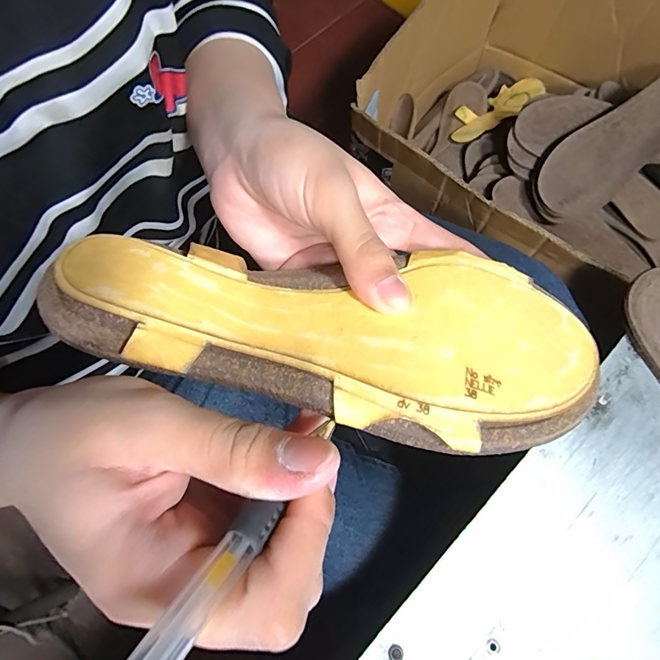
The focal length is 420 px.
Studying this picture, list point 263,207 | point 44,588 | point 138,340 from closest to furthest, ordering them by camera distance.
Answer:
point 138,340 → point 263,207 → point 44,588

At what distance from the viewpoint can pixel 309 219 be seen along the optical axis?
0.575 feet

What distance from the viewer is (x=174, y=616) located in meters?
0.095

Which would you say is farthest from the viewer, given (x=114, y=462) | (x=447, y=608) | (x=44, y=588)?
(x=44, y=588)

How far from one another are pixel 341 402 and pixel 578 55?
808 mm

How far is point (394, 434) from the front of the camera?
146 millimetres

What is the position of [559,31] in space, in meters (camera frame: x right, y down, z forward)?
(0.366, -0.476, 0.667)

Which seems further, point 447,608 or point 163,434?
point 447,608

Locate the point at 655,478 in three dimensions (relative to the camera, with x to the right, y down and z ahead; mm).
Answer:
(258, 118, 331)

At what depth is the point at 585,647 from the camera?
30.2cm

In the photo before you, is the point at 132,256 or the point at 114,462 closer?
the point at 114,462

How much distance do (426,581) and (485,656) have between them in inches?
2.45

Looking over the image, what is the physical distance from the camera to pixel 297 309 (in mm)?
170

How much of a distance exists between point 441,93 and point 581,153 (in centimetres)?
31.0

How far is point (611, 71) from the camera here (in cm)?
65.6

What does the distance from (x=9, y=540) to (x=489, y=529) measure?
836mm

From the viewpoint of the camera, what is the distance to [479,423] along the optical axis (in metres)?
0.143

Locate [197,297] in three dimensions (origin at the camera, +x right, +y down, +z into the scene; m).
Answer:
(-0.055, -0.013, 0.172)

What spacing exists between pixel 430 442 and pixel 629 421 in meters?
0.287

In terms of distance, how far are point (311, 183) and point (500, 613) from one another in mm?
331

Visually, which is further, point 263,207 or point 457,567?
point 457,567

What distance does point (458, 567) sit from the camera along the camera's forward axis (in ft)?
1.039

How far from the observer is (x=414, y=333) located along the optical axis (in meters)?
0.158
